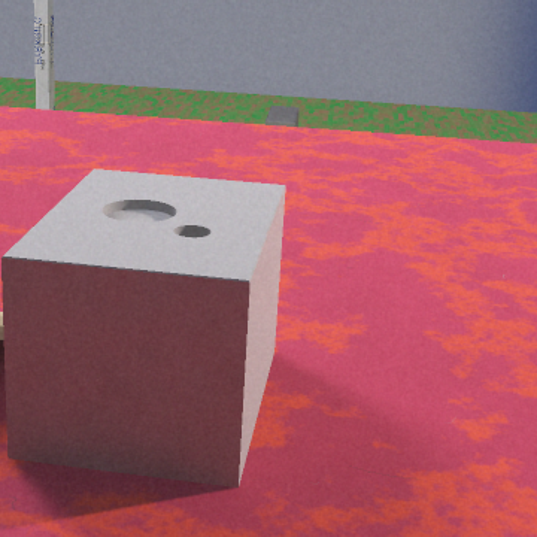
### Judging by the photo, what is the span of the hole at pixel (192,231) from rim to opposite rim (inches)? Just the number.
0.6

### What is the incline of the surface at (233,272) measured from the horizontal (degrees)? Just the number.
1

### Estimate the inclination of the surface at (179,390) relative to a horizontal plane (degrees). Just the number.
90

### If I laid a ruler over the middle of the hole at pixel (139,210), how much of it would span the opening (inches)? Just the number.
1.1

